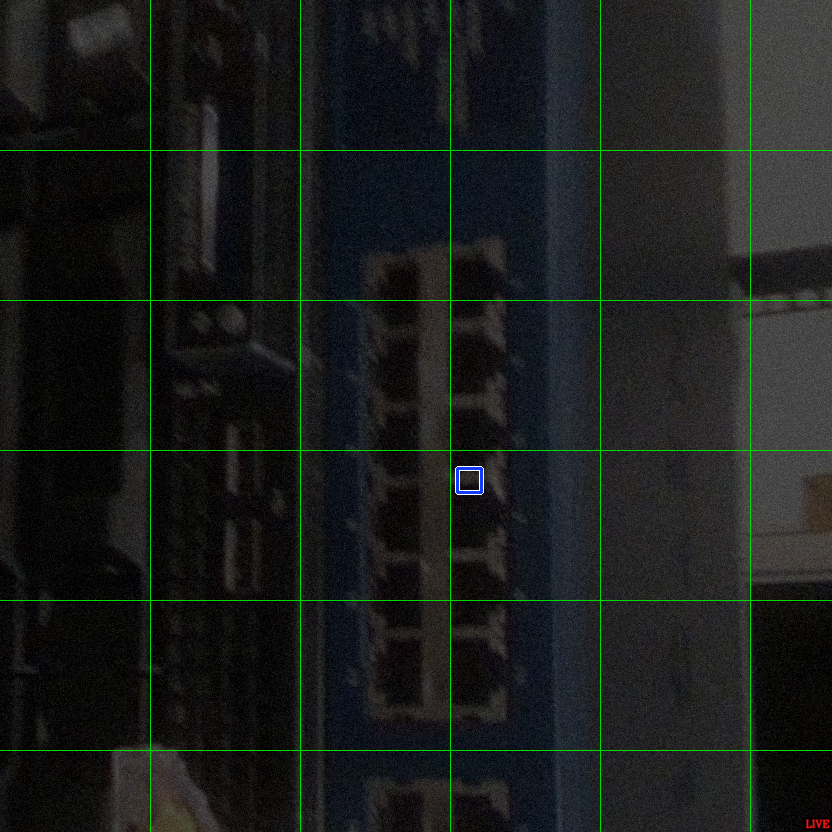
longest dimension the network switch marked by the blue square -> 3.5 in
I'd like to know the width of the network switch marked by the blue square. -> 1.0 in
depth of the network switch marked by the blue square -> 10.9 in
